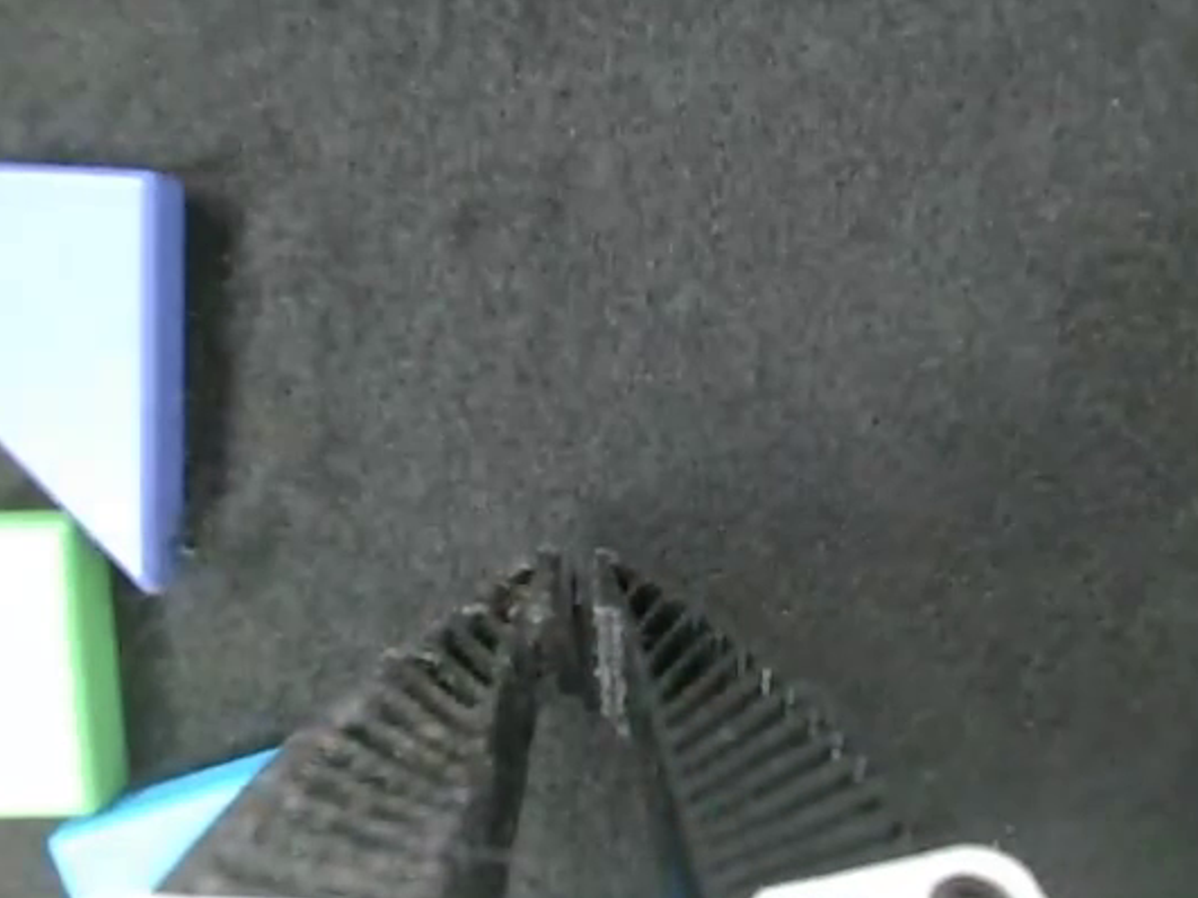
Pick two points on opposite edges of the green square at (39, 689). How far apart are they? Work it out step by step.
Actual size ≈ 3.6 cm
Opposite edges: (39, 511), (39, 817)
Apparent size = 817 - 511 = 306 px
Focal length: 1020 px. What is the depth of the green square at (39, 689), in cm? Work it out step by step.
Distance = focal length · actual size / apparent size = 1020 · 3.6 / 306 = 12.0 cm
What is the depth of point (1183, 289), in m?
0.126
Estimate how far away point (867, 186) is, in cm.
12.4
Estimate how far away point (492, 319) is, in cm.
12.4
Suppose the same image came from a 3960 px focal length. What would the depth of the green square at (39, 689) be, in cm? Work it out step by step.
Distance = focal length · actual size / apparent size = 3960 · 3.6 / 306 = 46.6 cm
